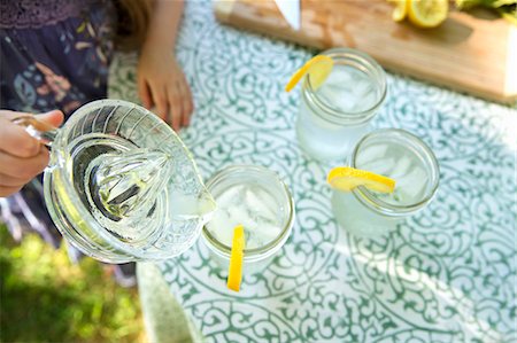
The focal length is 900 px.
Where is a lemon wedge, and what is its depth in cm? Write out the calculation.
Location: (359, 179)
Edge pixels: (328, 176), (394, 185)
Size in pixels = sqrt((394 - 328)^2 + (185 - 176)^2) = 67 px
Real size ≈ 5.7 cm
Depth = focal length * real size / size in pixels = 900 * 5.7 / 67 = 76.6 cm
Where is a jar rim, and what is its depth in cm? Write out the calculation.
Location: (272, 242)
Edge pixels: (252, 164), (252, 259)
Size in pixels = 259 - 164 = 95 px
Real size ≈ 7.8 cm
Depth = focal length * real size / size in pixels = 900 * 7.8 / 95 = 73.9 cm
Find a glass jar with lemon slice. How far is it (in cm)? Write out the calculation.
Location: (337, 101)
Edge pixels: (316, 158), (356, 51)
Size in pixels = sqrt((356 - 316)^2 + (158 - 51)^2) = 114 px
Real size ≈ 10.7 cm
Depth = focal length * real size / size in pixels = 900 * 10.7 / 114 = 84.5 cm
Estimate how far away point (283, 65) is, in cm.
92.3
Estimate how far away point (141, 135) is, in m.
0.73
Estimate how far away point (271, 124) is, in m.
0.88
